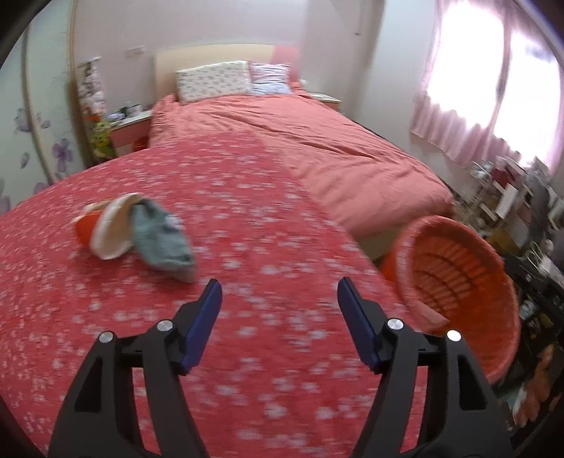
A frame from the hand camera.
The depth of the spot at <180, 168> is 30.4 centimeters.
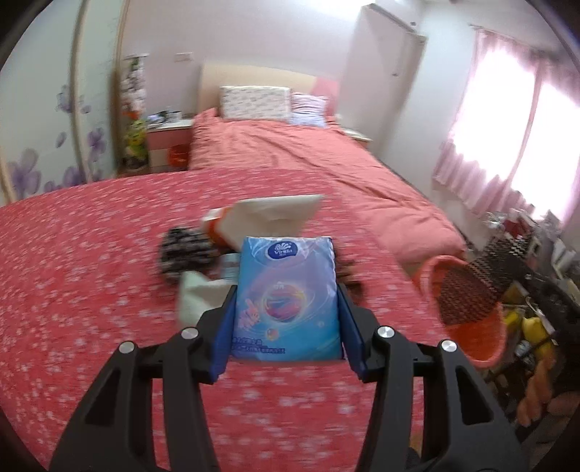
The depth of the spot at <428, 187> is 242.4 centimeters.
